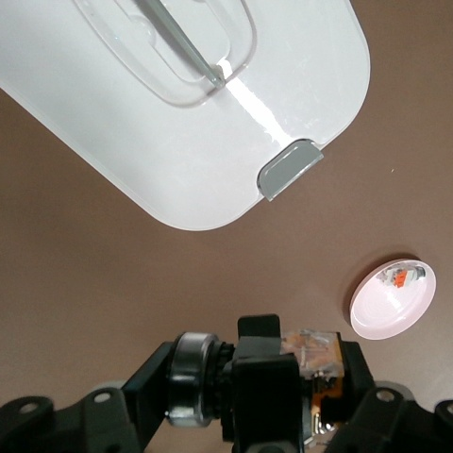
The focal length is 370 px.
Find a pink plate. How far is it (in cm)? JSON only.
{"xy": [385, 309], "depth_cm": 70.0}
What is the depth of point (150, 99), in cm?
26.8
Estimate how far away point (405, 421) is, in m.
0.104
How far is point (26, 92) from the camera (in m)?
0.242
